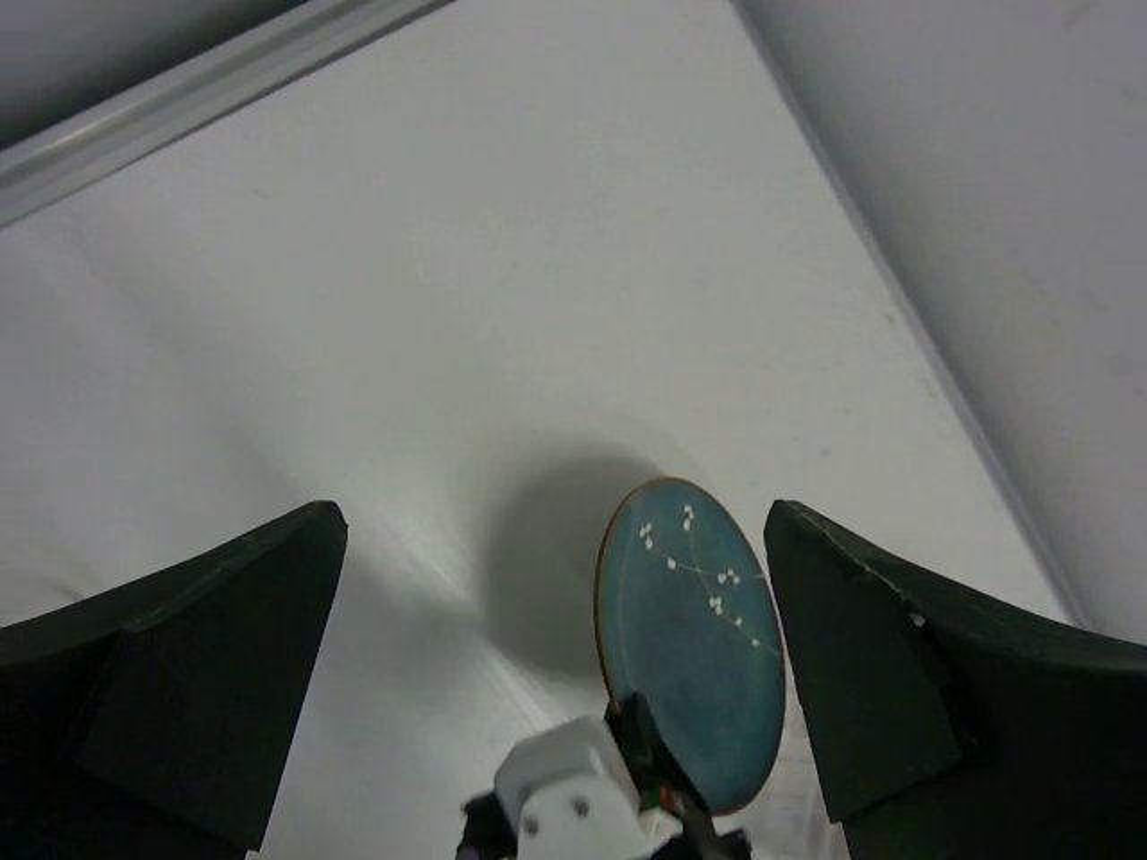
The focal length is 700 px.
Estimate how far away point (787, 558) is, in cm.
13.6
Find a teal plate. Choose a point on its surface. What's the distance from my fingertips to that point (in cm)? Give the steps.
Where the fingertips would meet: at (550, 516), depth ≈ 14.9 cm
Teal plate: at (683, 608), depth ≈ 47.9 cm
Ahead = object depth - fingertip depth = 47.9 - 14.9 = 33.0 cm
Right of the fingertips ≈ 7.8 cm
Down from the fingertips ≈ 9.9 cm
Total distance = sqrt(ahead^2 + right^2 + down^2) = sqrt(33.0^2 + 7.8^2 + 9.9^2) = 35.3 cm
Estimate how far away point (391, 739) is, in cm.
46.3
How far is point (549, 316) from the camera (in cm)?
52.2
